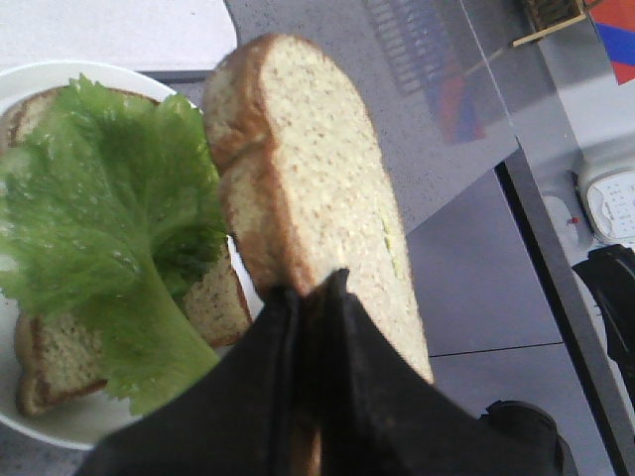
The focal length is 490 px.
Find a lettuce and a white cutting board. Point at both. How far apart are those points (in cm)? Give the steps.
Lettuce: pixel (111, 223), depth ≈ 21.8 cm
White cutting board: pixel (164, 37), depth ≈ 31.7 cm
Gap across the image ≈ 11.9 cm
Depth gap = 31.7 − 21.8 = 9.9 cm
Distance = √(gap across the image² + depth gap²) = √(11.9² + 9.9²) = 15.5 cm
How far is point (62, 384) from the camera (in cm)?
19.5
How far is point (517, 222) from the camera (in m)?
0.937
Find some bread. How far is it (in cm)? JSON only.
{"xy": [308, 197], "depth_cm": 12.1}
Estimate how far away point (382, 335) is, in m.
0.096
